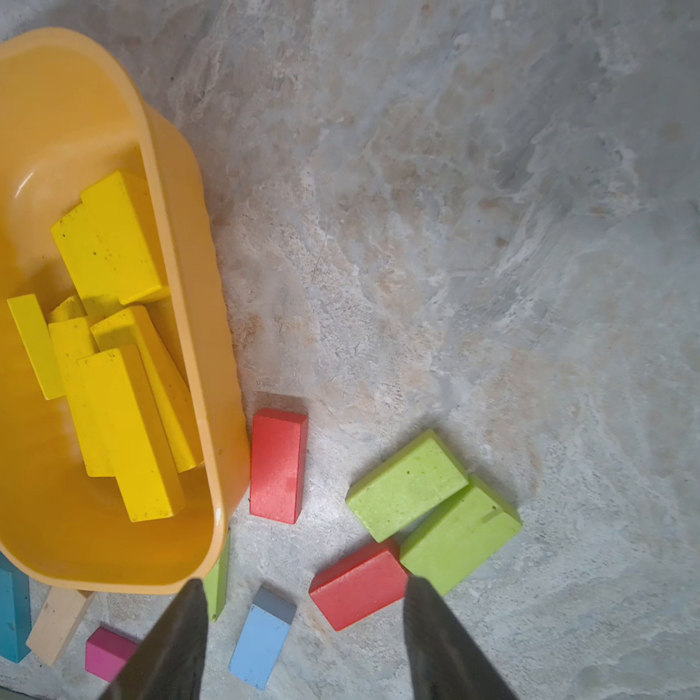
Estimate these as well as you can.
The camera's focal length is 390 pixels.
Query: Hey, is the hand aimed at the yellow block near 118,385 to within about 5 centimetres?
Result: No.
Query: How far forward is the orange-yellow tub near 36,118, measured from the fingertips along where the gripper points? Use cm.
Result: 17.8
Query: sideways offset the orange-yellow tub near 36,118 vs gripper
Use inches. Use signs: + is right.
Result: -5.8
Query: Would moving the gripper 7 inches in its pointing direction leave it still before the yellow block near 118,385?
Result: No.
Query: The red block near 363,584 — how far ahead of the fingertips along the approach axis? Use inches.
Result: 3.5
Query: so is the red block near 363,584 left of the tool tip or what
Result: No.
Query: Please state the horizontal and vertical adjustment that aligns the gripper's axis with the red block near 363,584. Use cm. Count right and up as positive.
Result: [3.1, -12.1]
